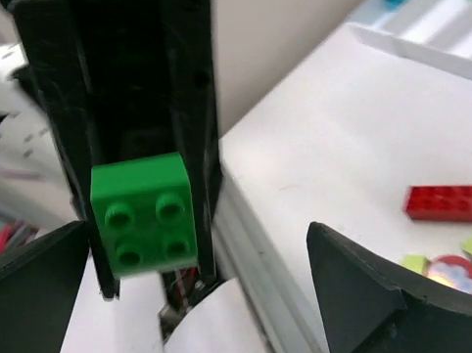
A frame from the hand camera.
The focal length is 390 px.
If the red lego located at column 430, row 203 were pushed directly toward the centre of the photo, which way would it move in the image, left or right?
left

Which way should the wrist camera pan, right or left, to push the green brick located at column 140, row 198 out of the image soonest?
right

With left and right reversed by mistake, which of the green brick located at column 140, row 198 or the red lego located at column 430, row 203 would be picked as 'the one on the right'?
the green brick

